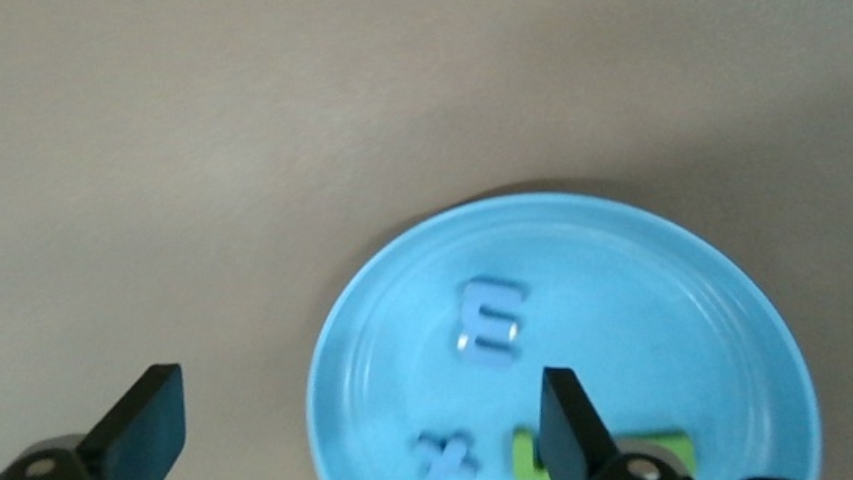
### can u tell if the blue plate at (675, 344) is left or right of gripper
Pretty sure it's right.

